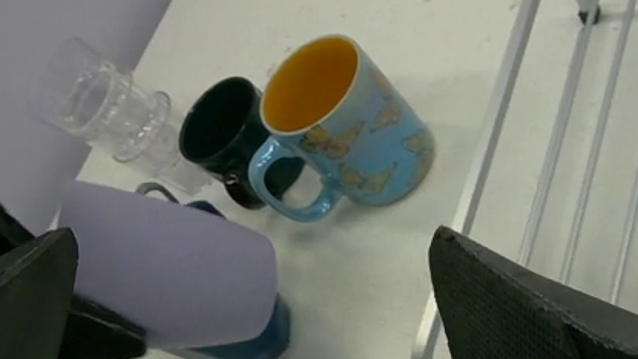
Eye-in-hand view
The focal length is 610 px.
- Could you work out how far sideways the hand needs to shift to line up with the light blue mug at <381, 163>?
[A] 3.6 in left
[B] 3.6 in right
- B
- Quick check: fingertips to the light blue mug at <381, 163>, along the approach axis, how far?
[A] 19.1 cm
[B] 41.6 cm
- A
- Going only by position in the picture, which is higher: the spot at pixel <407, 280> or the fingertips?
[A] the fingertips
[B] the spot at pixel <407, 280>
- A
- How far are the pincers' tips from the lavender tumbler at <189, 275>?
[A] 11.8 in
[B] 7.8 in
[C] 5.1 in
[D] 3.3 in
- C
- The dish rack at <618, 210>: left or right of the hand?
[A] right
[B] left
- A
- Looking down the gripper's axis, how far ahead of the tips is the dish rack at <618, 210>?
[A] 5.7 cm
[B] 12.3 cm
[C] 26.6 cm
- B
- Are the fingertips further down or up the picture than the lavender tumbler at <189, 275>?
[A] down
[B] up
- B
